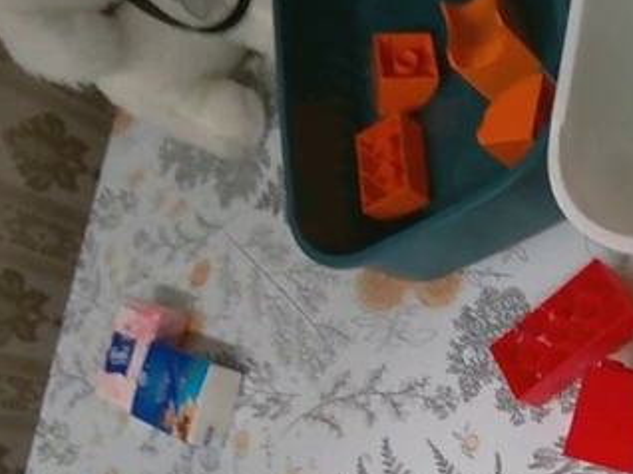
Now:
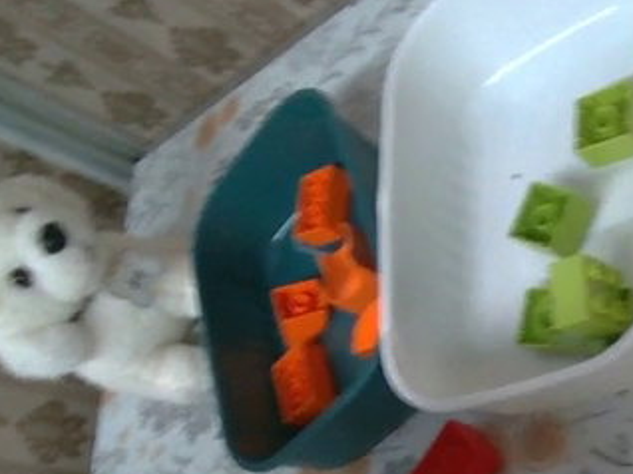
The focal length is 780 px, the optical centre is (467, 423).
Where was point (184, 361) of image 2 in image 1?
[232, 102]
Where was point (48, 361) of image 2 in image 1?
[70, 59]
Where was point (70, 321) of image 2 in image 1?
[103, 13]
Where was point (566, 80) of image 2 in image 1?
out of view
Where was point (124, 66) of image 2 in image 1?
out of view
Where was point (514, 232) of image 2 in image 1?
out of view
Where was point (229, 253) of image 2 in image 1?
out of view
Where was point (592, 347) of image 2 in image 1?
out of view
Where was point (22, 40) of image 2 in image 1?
out of view
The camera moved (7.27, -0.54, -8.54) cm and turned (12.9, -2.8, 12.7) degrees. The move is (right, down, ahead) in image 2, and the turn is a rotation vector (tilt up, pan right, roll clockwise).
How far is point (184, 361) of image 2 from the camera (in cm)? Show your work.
In image 1: (232, 102)
Lens distortion: small
Without the rotation = (232, 102) rotated by (-12.9, 2.8, -12.7) degrees = (243, 345)
Parallax in x = 243 - 184 = 59 px
Pixels from centre = 243 - 467 = -224 px
Depth = (focal length * move right - pixels from centre * move ahead) / parallax = (780 * 7.27 - (-224) * (-8.54)) / 59 = (5670.6 - 1912.96) / 59 = 3757.64 / 59 = 63.7 cm
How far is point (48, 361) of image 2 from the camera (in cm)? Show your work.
In image 1: (70, 59)
Lens distortion: too large to triangulate
Depth ≈ 55.8 cm
